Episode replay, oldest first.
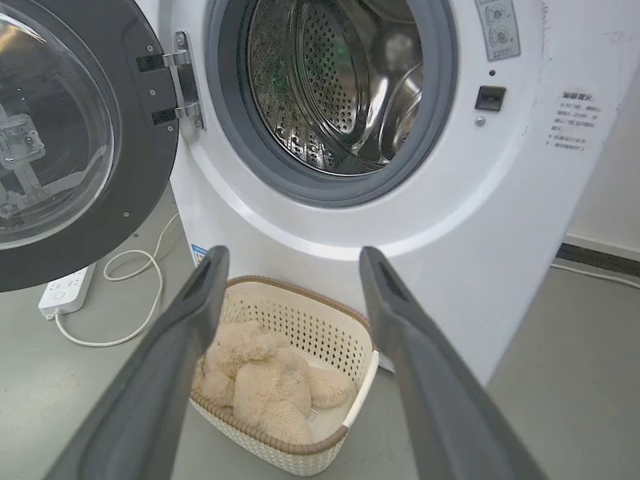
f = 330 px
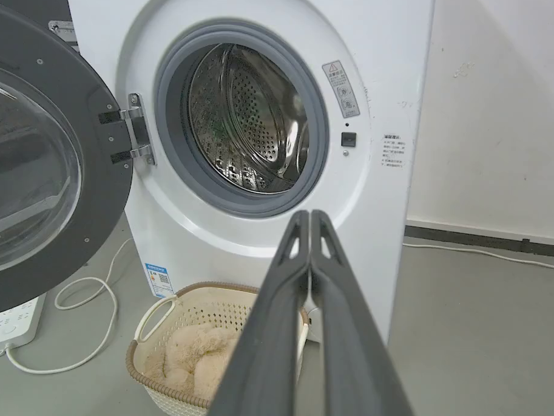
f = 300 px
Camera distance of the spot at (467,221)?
0.907 m

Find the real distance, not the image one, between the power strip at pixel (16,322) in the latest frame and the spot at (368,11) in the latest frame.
1.032 m

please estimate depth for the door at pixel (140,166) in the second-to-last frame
0.462 m

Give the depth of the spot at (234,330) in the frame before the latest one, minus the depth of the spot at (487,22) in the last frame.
-0.151 m

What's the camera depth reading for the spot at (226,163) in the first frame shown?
0.536 m

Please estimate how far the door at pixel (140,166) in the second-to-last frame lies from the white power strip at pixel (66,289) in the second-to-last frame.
0.507 m

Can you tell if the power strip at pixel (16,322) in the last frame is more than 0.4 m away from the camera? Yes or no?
Yes

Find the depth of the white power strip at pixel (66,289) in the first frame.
0.737 m

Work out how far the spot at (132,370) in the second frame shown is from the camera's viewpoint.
0.492 m

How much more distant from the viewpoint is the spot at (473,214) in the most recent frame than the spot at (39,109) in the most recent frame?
0.449 m

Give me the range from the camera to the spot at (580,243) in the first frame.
0.824 m

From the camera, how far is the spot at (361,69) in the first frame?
0.715 m

